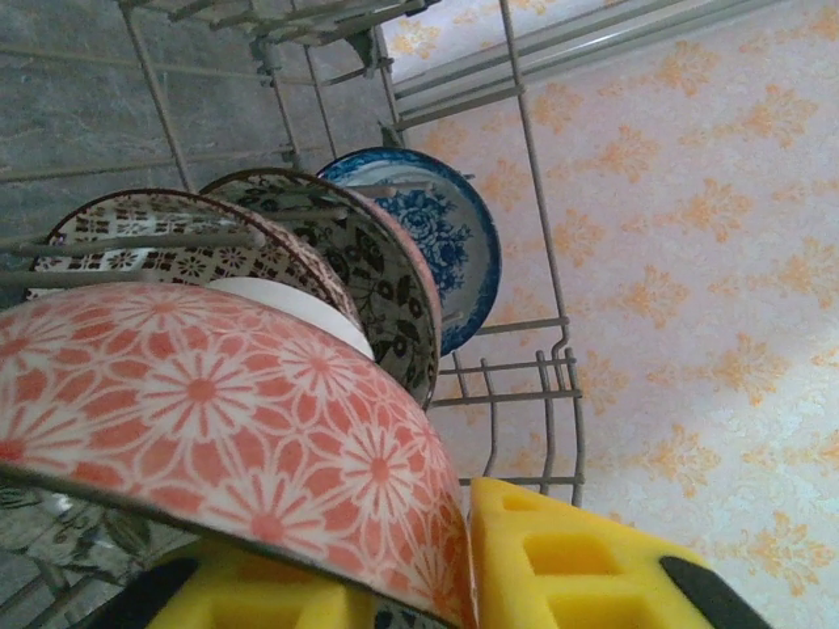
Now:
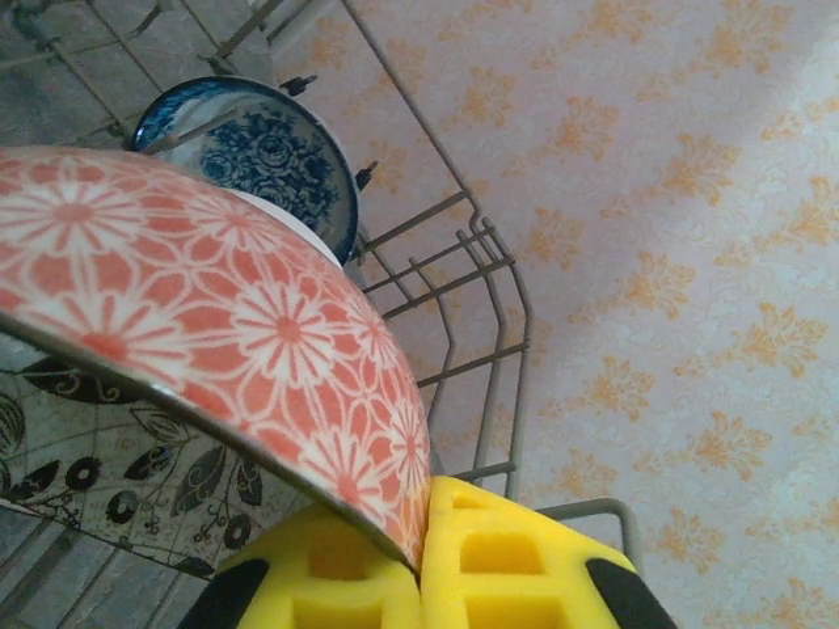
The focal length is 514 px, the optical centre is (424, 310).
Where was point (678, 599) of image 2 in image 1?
out of view
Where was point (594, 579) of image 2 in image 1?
on the gripper
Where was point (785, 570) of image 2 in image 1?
out of view
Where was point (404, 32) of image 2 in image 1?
[516, 157]
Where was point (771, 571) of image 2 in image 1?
out of view
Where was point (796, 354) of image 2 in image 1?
[800, 573]
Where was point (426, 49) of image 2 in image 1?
[532, 178]
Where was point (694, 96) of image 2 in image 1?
[760, 304]
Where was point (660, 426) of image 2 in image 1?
hidden
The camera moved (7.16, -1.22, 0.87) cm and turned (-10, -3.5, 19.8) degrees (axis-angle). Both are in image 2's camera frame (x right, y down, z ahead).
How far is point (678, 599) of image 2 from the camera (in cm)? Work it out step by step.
Match in image 1: out of view, so can't triangulate
Depth: about 44.6 cm
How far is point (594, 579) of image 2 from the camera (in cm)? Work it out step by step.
Match in image 1: it moves with the camera, so can't triangulate
Depth: about 5.9 cm
